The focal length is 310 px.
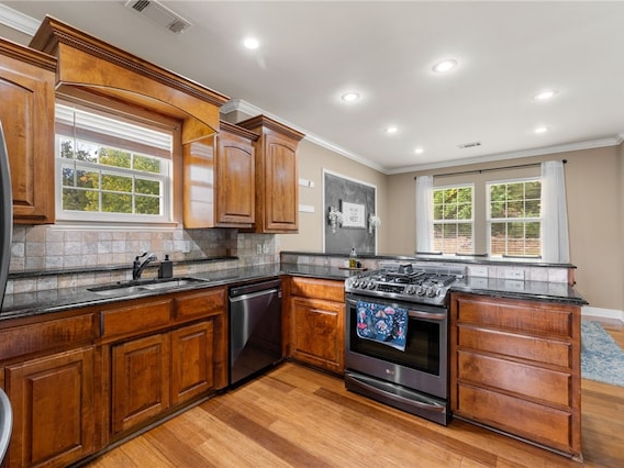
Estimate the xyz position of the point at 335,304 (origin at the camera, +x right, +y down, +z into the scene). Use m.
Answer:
(0.20, 0.62, 2.70)

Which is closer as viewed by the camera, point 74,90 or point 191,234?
point 74,90

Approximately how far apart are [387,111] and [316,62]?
4.43 feet

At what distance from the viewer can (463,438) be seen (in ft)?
6.46

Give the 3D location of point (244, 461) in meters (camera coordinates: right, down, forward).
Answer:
(-0.38, 1.29, 1.74)

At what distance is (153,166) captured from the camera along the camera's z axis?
9.10 ft

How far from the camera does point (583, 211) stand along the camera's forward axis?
491 centimetres

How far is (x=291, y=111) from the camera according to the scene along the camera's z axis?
3594mm

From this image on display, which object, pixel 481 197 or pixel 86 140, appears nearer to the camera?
pixel 86 140

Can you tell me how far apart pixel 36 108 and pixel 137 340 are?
1.46 metres

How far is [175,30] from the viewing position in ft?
7.00

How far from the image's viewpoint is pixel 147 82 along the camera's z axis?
2.08 metres

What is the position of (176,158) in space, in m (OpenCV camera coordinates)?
(-1.29, -0.71, 2.89)

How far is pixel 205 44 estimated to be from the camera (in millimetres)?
2313

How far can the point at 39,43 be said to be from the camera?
5.87 feet

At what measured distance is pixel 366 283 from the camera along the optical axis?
2416mm

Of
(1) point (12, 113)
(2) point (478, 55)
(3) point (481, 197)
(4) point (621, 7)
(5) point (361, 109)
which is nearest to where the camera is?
(1) point (12, 113)

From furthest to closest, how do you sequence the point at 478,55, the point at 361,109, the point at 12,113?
the point at 361,109
the point at 478,55
the point at 12,113

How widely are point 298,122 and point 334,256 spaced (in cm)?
182

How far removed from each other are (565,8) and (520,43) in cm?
35

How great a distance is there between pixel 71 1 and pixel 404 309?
9.63 feet

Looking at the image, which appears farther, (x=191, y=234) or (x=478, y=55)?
(x=191, y=234)

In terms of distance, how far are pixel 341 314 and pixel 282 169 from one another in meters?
1.69
